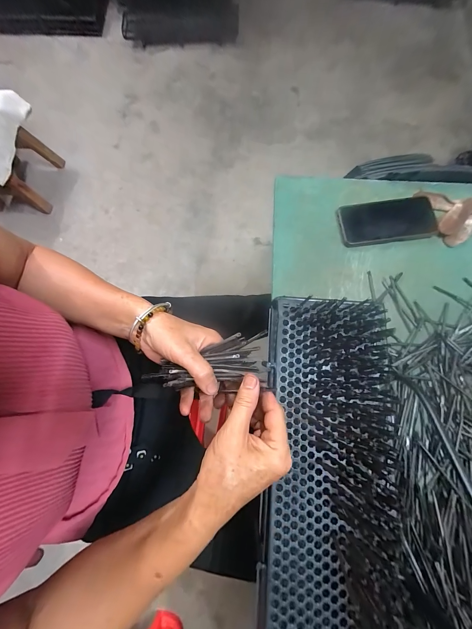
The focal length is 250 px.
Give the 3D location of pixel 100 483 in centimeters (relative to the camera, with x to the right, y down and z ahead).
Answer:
(-17.9, 22.4, 32.4)

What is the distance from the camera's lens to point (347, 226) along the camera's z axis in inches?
16.91

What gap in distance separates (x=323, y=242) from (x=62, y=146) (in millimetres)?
1557

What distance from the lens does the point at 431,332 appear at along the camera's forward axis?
0.396m

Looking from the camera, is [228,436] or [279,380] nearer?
[228,436]

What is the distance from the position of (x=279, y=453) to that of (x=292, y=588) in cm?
17.1

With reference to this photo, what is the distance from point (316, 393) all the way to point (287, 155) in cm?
137.0

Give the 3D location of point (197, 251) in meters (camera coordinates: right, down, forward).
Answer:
(-0.173, -0.285, 1.112)

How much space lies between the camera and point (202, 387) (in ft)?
0.824

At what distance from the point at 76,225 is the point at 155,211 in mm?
381

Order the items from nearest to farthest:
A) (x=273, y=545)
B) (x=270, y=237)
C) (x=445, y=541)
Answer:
1. (x=273, y=545)
2. (x=445, y=541)
3. (x=270, y=237)

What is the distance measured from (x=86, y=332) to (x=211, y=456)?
0.269 metres

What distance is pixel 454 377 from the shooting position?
0.375 m

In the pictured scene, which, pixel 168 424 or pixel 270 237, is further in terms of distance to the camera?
pixel 270 237

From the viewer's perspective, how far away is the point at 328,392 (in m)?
0.297

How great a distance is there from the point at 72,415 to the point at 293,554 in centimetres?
27.1

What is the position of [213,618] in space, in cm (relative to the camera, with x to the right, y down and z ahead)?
(-7.1, 95.6, 77.1)

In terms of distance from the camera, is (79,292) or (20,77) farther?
(20,77)

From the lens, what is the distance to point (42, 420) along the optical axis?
0.212 m

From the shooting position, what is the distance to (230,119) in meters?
1.330

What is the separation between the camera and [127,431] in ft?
1.170

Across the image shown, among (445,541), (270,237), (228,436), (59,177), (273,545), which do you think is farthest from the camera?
(59,177)

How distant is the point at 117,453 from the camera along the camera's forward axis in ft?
1.120
